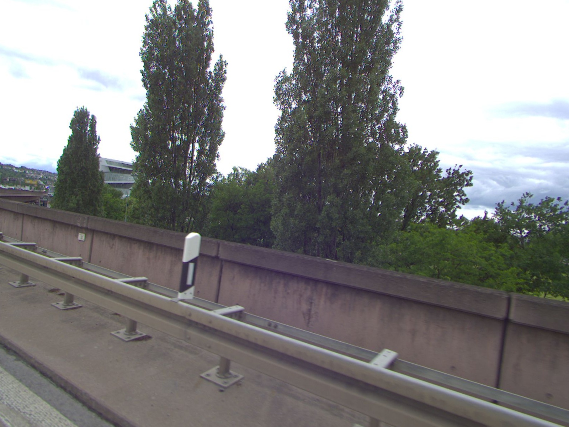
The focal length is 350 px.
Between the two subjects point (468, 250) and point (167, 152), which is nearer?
point (468, 250)

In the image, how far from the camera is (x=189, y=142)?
2141 cm

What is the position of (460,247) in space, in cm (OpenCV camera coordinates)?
(818, 155, 1661)

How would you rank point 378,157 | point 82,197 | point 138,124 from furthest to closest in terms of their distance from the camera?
1. point 82,197
2. point 138,124
3. point 378,157

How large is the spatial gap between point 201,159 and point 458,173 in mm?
18923

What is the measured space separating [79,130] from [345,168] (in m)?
52.6

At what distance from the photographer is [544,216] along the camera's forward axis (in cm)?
2257

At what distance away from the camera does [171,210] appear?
20703 mm

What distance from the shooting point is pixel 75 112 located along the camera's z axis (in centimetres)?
5218

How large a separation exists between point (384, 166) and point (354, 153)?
150 centimetres

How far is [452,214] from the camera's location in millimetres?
26632

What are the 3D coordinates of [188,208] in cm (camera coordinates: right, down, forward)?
(-636, -32, 2300)

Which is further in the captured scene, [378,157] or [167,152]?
[167,152]

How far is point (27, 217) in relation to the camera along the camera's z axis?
7.52 metres

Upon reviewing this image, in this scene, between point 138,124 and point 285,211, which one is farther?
point 138,124

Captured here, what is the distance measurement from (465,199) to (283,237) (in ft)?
62.9

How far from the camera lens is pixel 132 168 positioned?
2086 centimetres

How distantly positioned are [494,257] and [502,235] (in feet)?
19.3

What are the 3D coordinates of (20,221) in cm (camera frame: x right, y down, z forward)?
(-599, 18, 775)

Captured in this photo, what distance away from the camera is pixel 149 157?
66.8 feet

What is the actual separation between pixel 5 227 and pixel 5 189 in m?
81.1

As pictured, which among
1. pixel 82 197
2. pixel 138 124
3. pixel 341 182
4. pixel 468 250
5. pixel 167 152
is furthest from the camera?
pixel 82 197

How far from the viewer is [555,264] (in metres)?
20.1
